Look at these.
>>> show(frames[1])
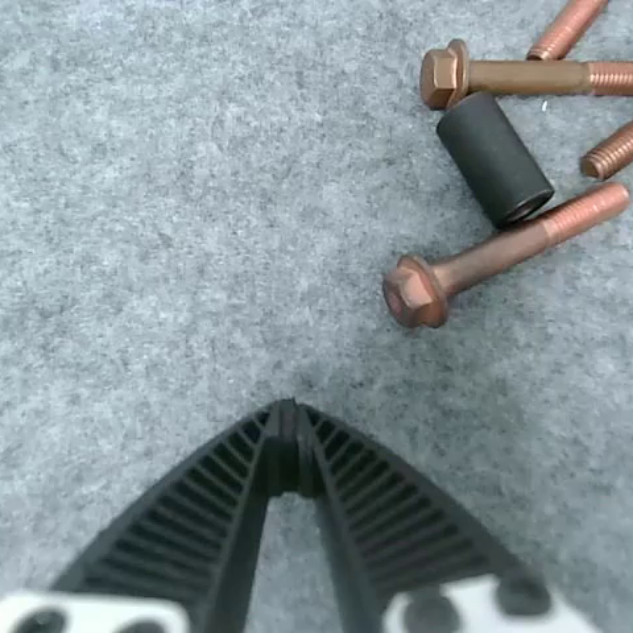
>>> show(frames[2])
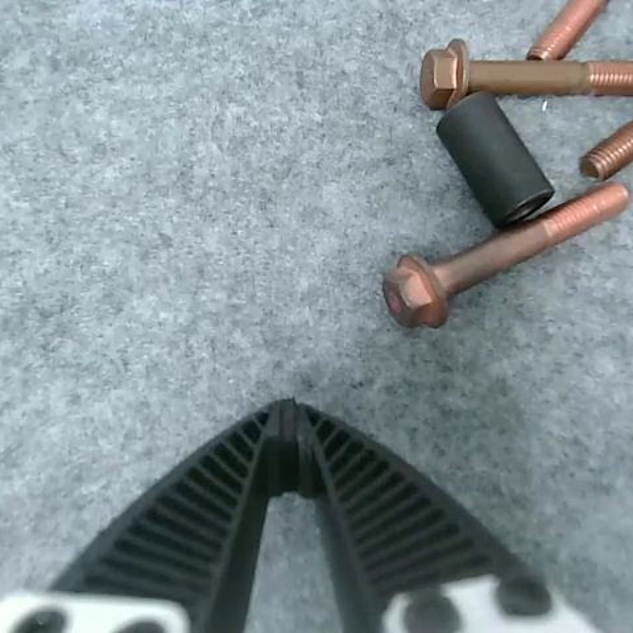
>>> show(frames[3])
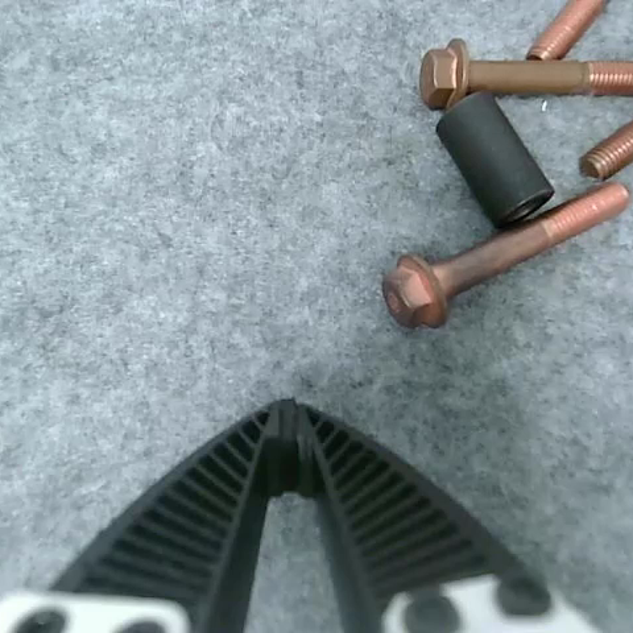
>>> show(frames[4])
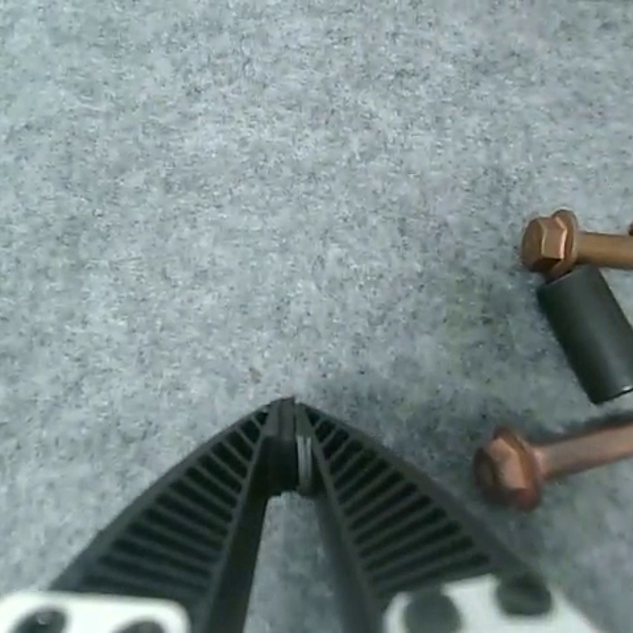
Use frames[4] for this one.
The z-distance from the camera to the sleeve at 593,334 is sixteen centimetres.
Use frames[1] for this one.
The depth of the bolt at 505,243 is sixteen centimetres.
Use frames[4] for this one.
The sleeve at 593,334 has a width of two centimetres.
